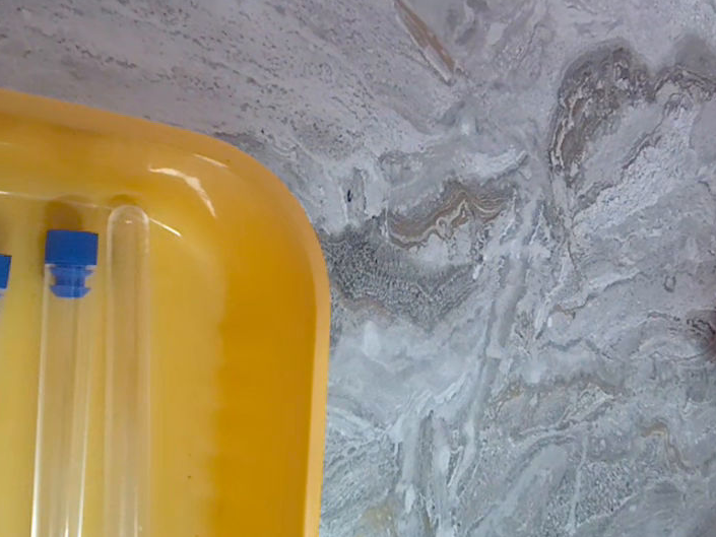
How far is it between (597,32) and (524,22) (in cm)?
6.6

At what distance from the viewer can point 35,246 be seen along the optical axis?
0.771 feet

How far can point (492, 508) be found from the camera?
356mm

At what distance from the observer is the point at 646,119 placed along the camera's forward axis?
433mm

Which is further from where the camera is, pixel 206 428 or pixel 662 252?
pixel 662 252

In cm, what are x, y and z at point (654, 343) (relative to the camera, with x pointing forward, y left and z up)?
(43.8, -19.9, -4.7)

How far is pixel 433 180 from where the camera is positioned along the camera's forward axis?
33.4cm

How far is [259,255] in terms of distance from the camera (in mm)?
242

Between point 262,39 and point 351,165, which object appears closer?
point 262,39

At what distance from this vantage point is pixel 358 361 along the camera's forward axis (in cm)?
30.9

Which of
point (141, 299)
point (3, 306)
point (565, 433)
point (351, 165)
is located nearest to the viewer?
point (3, 306)

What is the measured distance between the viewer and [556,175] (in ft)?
1.259

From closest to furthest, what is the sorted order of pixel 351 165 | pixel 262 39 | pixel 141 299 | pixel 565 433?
pixel 141 299 < pixel 262 39 < pixel 351 165 < pixel 565 433

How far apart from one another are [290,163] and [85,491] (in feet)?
0.451

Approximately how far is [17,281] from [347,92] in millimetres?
150

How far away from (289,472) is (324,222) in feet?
0.358

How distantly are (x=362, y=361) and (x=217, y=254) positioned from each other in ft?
0.280

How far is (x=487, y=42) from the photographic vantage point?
0.355m

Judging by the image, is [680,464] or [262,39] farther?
[680,464]

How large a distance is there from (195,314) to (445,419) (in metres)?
0.139

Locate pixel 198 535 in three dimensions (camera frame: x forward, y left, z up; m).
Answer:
(0.263, 0.057, -0.093)

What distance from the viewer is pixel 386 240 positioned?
1.045 feet

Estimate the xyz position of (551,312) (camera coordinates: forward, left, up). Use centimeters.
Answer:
(38.2, -11.3, -2.3)
